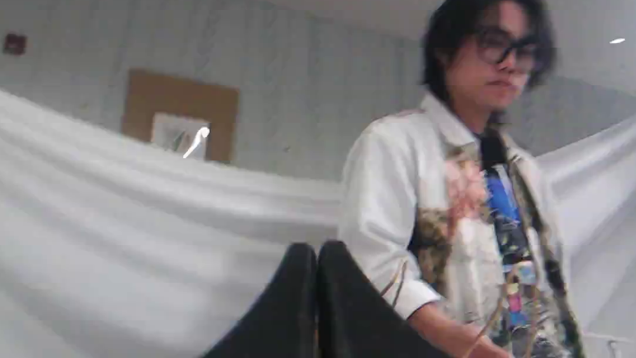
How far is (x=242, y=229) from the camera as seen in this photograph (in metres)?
1.159

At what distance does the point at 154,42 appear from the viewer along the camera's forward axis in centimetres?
328.1

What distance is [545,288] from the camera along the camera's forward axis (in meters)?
0.873

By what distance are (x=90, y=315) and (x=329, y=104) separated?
111.22 inches

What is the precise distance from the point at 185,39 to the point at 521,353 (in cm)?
303.5

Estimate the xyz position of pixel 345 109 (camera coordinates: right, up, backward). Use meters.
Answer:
(0.193, 0.495, -3.758)

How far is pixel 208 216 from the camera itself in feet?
3.761

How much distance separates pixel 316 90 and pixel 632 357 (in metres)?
2.562

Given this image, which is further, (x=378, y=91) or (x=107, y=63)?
(x=378, y=91)

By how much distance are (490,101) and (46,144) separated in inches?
34.62

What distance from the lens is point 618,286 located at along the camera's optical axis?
5.254ft

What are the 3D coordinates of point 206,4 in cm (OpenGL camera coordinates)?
(-74.1, 115.4, -345.9)

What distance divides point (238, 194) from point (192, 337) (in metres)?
0.306

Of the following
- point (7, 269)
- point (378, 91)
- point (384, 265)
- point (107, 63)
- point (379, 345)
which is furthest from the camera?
point (378, 91)

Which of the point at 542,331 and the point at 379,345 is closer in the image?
the point at 379,345

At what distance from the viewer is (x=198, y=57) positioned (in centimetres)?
340.4

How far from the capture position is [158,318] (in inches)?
43.74

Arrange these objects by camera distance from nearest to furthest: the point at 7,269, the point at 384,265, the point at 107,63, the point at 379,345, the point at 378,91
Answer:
the point at 379,345, the point at 384,265, the point at 7,269, the point at 107,63, the point at 378,91

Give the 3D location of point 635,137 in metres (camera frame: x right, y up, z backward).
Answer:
(0.945, 0.126, -1.603)

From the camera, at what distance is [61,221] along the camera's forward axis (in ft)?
3.522

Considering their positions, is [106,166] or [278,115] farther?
[278,115]

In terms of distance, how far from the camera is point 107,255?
1087 mm

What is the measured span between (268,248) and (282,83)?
8.452 feet
